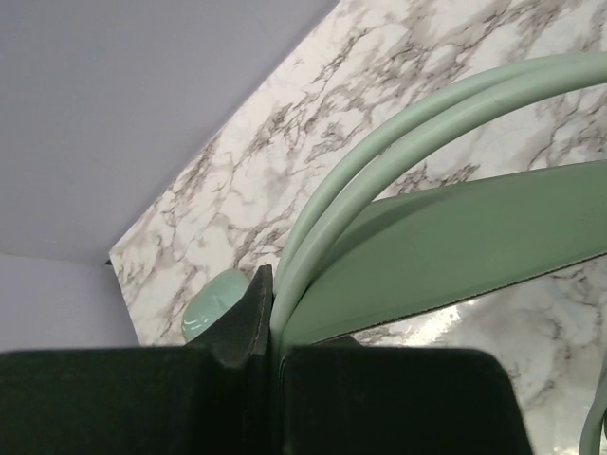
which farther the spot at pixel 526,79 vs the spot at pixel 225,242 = the spot at pixel 225,242
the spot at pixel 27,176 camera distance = 50.8 centimetres
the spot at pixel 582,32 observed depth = 37.8 centimetres
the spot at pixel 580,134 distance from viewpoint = 36.3 centimetres
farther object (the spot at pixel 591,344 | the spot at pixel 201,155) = the spot at pixel 201,155
